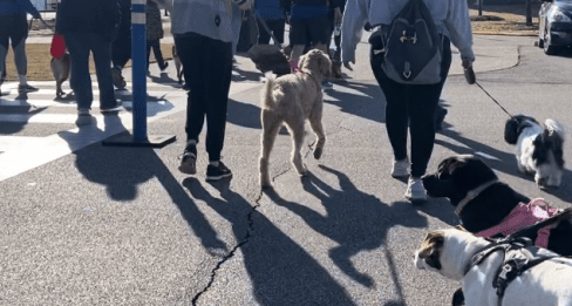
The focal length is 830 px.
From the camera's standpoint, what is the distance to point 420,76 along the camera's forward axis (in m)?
5.69

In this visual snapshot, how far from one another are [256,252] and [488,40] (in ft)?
64.6

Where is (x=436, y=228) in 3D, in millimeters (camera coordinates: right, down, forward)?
(933, 464, 5203)

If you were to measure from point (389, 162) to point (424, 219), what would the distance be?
5.82 ft

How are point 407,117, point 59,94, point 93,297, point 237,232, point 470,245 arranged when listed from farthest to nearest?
point 59,94 > point 407,117 > point 237,232 > point 93,297 > point 470,245

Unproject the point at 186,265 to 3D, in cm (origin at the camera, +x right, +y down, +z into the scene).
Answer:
(-54, 62, 457)

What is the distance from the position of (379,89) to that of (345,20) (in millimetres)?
6083

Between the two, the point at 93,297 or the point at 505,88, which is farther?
the point at 505,88

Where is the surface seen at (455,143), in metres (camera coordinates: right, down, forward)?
(1.63, -0.09, 8.07)

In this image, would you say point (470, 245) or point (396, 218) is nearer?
point (470, 245)

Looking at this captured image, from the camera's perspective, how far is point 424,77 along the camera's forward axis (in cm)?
571

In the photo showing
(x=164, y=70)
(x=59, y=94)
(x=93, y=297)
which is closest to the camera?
(x=93, y=297)

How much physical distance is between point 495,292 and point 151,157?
192 inches

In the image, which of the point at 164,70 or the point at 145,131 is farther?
the point at 164,70

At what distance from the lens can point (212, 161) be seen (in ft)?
21.7

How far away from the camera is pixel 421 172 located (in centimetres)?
592

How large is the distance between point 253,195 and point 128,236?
1316 mm

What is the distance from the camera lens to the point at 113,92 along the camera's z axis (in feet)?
32.9

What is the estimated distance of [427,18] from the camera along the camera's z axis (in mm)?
5667

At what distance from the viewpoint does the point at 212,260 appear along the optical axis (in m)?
4.65

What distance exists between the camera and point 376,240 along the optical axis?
499 cm

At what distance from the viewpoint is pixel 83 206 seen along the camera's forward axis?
579 centimetres

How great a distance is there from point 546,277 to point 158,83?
36.6 ft
